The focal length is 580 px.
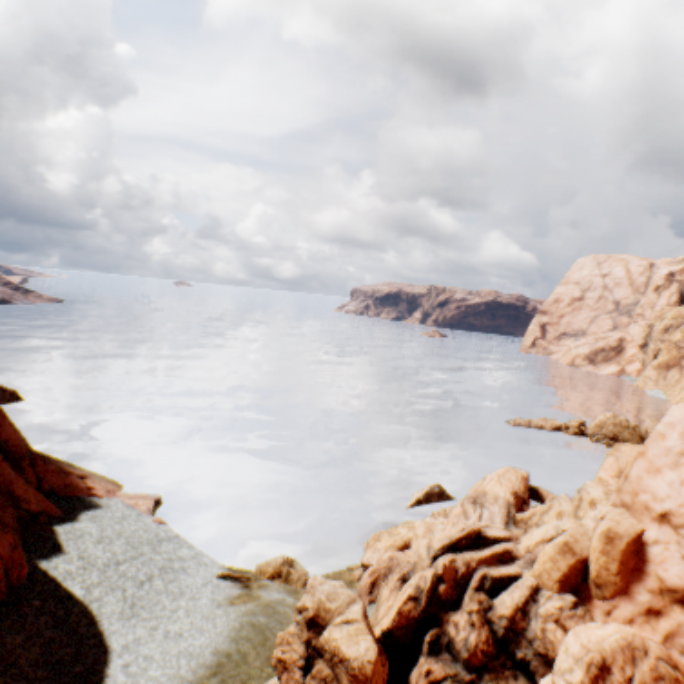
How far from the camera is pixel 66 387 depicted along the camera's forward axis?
5874 centimetres

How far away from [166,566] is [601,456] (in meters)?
40.6

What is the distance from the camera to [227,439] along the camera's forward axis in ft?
152

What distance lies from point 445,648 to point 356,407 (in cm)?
4416

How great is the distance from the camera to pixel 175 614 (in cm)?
2148

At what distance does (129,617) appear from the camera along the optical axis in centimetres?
2068

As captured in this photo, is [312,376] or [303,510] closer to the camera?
[303,510]

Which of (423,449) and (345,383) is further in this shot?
(345,383)

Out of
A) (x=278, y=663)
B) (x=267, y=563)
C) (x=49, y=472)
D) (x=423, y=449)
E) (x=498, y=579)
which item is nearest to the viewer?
(x=278, y=663)

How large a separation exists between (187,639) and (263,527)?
11.6 m

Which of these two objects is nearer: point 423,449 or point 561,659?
point 561,659

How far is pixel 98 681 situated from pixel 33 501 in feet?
33.4

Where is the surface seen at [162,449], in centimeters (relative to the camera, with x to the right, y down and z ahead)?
(-1255, 720, 4265)

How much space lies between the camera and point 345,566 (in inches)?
1118

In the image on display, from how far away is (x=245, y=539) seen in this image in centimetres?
3007

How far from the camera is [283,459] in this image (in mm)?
42878

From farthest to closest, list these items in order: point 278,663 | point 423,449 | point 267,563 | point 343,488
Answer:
point 423,449, point 343,488, point 267,563, point 278,663

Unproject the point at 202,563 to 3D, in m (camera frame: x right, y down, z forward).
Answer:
(-5.96, 9.27, 26.78)

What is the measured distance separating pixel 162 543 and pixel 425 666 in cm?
1413

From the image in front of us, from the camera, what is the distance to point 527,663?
17.8 m

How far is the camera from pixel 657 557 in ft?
54.9

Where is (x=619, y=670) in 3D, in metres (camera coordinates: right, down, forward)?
(5.41, 6.26, 12.21)

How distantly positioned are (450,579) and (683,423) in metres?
8.42
